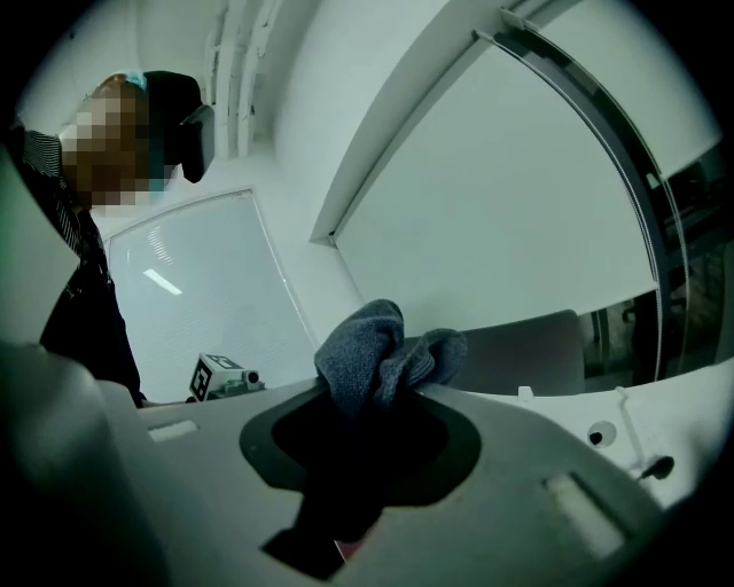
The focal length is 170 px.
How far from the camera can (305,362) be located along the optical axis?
2.972 feet

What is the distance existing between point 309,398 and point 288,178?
1419 millimetres

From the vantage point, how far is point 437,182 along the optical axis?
0.506m

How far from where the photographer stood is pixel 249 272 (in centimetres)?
91.0

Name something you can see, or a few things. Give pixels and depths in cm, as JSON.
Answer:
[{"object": "cloth", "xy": [379, 350], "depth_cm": 9.7}]

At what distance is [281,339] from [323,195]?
791 millimetres

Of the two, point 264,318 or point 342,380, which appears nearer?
point 342,380

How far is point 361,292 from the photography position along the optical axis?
1.071 meters

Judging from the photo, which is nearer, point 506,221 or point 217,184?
point 506,221

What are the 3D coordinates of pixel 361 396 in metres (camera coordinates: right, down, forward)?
(-0.003, 0.055, 0.083)

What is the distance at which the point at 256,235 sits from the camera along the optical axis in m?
0.971

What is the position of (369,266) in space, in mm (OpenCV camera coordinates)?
(17, -134, 931)

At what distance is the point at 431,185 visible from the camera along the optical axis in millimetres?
524

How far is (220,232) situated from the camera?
88.4cm

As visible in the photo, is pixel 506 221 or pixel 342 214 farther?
pixel 342 214

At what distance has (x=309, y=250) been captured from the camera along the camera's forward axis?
106.6 cm

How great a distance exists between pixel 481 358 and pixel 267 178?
1642 millimetres

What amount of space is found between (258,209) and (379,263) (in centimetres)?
90.6
